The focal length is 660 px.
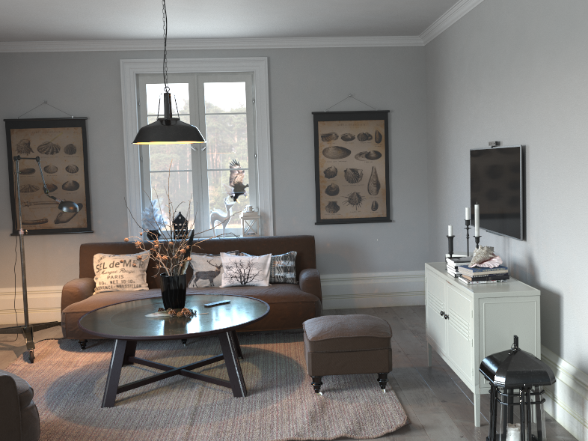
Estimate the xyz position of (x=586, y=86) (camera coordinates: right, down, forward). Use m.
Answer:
(1.48, -0.68, 3.30)

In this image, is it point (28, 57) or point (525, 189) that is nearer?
point (525, 189)

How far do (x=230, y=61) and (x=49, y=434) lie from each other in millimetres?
3979

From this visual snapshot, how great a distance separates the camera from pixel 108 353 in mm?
5448

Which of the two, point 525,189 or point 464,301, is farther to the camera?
point 525,189

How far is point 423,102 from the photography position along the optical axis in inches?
264

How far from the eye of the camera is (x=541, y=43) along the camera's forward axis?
3822mm

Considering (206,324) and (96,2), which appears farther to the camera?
(96,2)

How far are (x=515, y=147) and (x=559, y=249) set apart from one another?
824 millimetres

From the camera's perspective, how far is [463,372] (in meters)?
3.87

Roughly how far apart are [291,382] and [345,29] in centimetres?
336

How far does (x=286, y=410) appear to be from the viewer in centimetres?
403

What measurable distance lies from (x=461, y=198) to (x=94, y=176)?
11.7 ft

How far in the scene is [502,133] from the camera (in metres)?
4.53

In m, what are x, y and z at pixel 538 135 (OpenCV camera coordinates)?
(1.47, -0.51, 3.92)

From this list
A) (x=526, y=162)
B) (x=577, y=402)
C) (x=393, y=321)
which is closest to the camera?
(x=577, y=402)

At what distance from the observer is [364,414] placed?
12.8ft

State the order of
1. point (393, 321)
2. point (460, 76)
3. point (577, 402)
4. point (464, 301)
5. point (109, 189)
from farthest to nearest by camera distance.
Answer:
point (109, 189) → point (393, 321) → point (460, 76) → point (464, 301) → point (577, 402)

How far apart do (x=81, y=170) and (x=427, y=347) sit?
381cm

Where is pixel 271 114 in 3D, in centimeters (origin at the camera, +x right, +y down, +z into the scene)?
(-22, -107, 665)

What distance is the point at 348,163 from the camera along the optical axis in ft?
21.9

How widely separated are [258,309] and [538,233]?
194 centimetres

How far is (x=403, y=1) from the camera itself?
5123 mm
